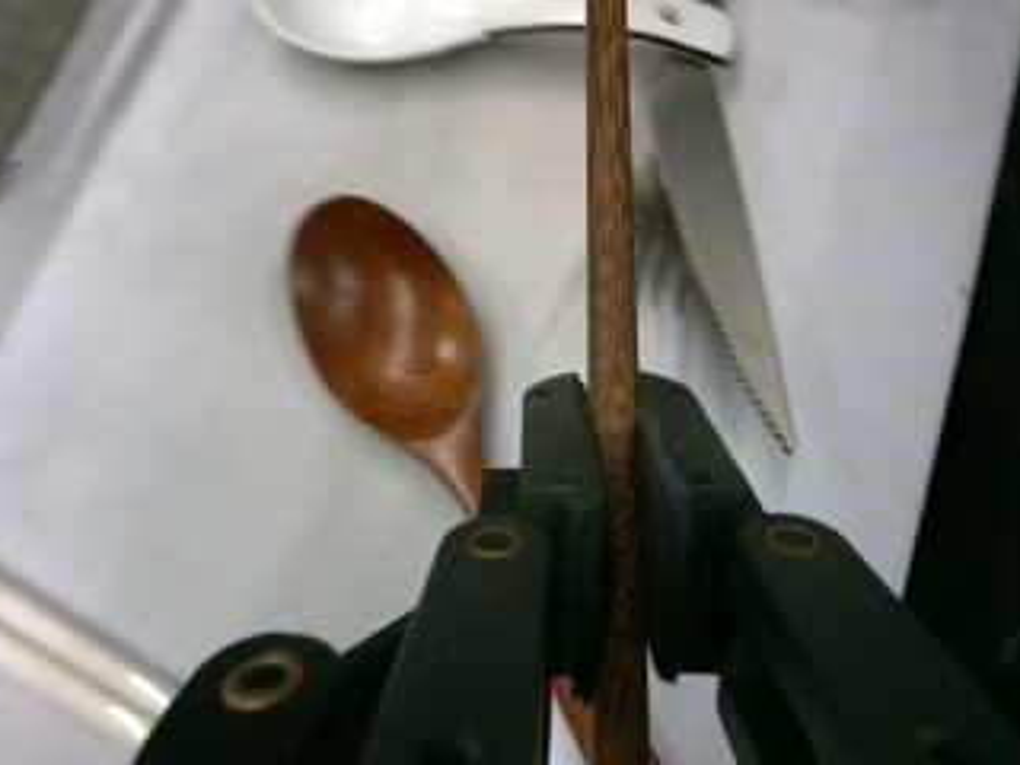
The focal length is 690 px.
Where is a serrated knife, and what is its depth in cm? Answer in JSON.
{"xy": [696, 167], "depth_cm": 17.9}
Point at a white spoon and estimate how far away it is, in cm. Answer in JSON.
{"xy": [349, 30], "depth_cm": 18.9}
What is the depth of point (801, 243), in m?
0.189
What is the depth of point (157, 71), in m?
0.202
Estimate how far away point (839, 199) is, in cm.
19.2
